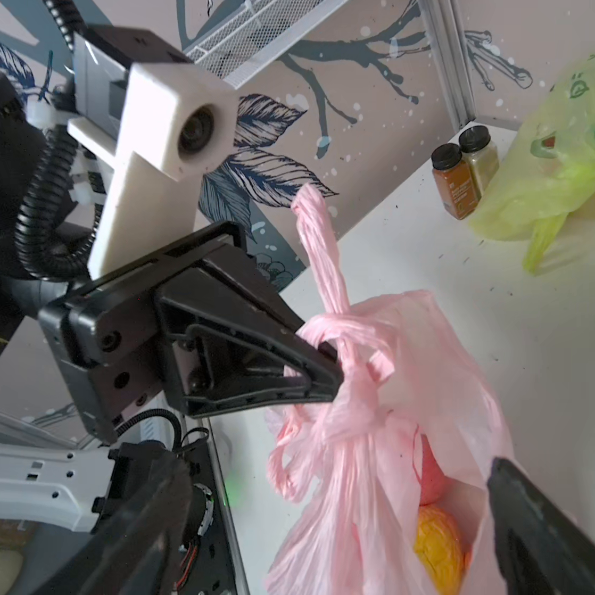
Question: How far back from the lens is the knot at [337, 338]? Tell me briefly.
Answer: 142 millimetres.

Question: How far back from the lens is the peach at [436, 543]? Tell me briefly.
Answer: 301 millimetres.

Question: Sideways and up-down adjustment to point the claw at the peach at [436, 543]? Answer in a sentence.
Answer: Move 83 millimetres to the right and 236 millimetres down to align with the peach at [436, 543].

Question: How much should the hand move up or down, in its own frame, to line up with the knot at [337, 338]? Answer in a sentence.
Answer: The knot at [337, 338] is 3 millimetres up.

